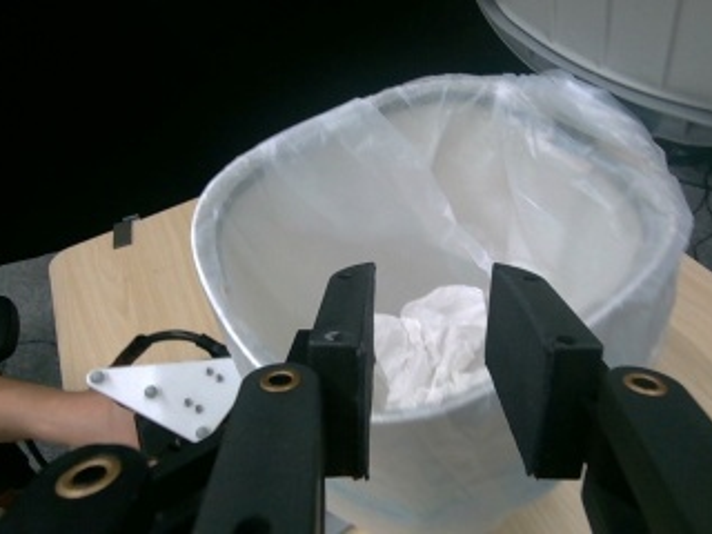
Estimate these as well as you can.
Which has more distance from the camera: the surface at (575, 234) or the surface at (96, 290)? The surface at (96, 290).
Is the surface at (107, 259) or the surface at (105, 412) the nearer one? The surface at (105, 412).
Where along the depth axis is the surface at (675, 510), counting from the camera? 0.05 m.
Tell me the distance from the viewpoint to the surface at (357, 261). 0.31 m.
